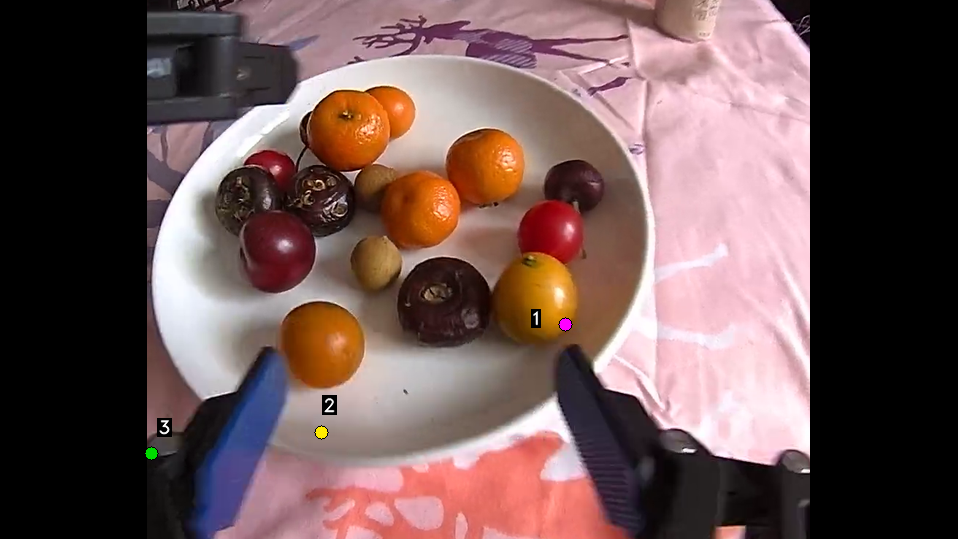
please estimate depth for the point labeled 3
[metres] The point labeled 3 lies at roughly 0.063m from the camera.
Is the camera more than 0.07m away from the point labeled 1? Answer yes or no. Yes
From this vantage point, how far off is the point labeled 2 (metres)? The depth of the point labeled 2 is 0.162m.
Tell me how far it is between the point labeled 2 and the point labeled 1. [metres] The distance from the point labeled 2 to the point labeled 1 is 0.106m.
